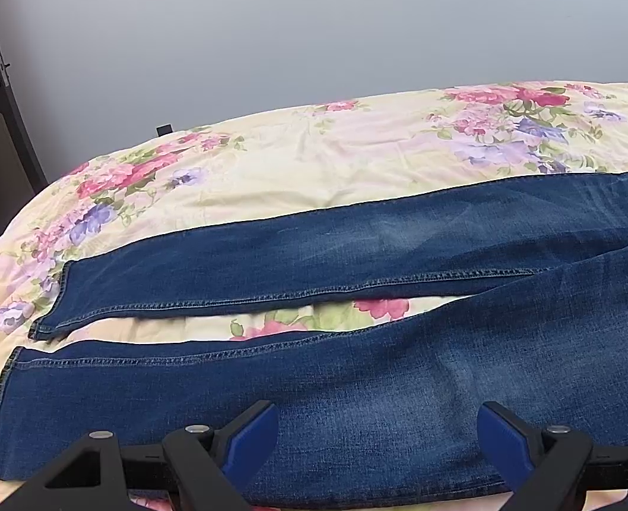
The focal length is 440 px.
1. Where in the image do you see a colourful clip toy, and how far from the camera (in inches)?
no colourful clip toy in view
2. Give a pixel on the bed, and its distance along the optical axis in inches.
<345, 156>, 29 inches
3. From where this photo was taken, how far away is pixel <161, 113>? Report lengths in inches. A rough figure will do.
84
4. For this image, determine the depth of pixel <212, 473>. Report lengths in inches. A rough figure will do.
3
